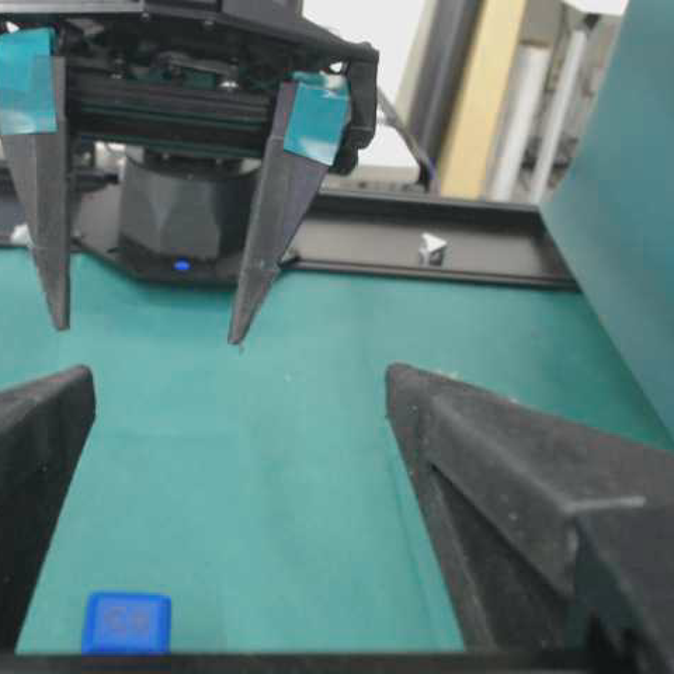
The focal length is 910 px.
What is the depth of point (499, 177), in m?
1.998
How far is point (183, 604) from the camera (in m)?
0.482
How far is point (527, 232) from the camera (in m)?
0.908
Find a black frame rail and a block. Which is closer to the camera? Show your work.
Black frame rail: pixel (444, 253), depth ≈ 83.3 cm
Block: pixel (128, 621), depth ≈ 40.8 cm
Depths: 40.8 < 83.3
Answer: block
